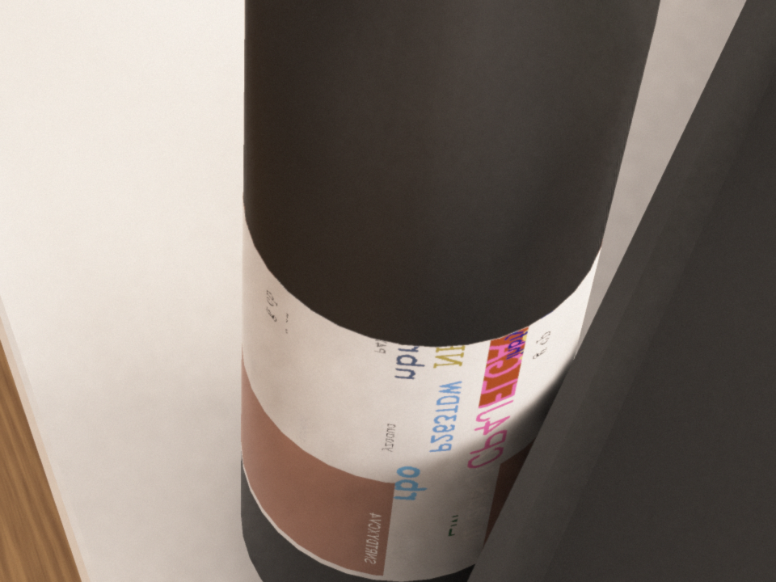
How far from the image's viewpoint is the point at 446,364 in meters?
0.47

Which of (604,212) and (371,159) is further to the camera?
(604,212)

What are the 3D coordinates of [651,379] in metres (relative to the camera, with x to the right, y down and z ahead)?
(0.084, 0.028, 0.649)

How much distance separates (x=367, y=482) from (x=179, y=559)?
10.7cm

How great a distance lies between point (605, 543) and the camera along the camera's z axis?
2.011 ft

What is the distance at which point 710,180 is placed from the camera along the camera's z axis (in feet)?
2.09

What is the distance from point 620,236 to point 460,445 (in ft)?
0.65

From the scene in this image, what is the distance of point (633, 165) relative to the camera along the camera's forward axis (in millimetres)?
704

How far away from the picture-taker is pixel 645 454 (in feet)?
2.07

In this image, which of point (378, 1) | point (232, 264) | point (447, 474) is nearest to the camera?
point (378, 1)

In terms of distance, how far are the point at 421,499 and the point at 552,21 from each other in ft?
0.54

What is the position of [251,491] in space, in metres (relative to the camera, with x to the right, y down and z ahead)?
(-0.038, 0.057, 0.572)

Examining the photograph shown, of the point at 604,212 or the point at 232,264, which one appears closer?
the point at 604,212

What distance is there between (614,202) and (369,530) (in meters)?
0.20

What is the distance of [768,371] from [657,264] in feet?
0.35

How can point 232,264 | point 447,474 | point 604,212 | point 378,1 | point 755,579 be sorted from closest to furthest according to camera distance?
point 378,1
point 604,212
point 447,474
point 755,579
point 232,264

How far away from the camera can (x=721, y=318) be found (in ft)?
2.18

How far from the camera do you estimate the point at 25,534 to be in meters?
1.63

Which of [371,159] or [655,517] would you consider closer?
[371,159]

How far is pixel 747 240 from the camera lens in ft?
2.24

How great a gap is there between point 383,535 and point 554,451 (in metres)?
0.07

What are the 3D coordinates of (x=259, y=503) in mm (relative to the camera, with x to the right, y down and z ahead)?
(-36, 59, 569)

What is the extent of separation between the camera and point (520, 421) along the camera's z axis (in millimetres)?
510
